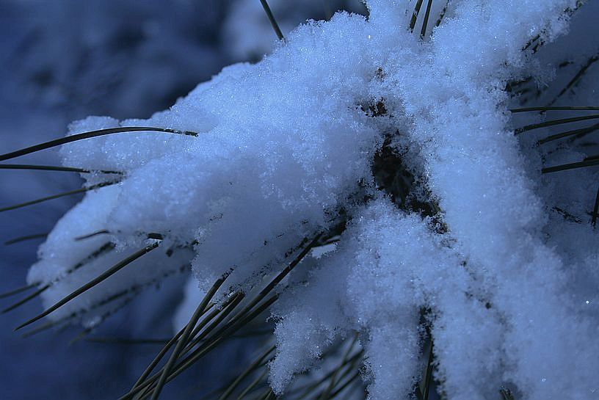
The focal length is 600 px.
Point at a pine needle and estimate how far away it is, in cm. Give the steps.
Position in the image: (91, 283)
Endpoints: (15, 329), (158, 242)
Apparent size = sqrt((158 - 15)**2 + (329 - 242)**2) = 167 px
True size ~ 4.5 cm
Distance from the camera = focal length * true size / apparent size = 600 * 4.5 / 167 = 16.2 cm
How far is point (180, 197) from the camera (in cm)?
14.0
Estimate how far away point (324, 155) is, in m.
0.159
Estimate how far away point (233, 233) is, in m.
0.154
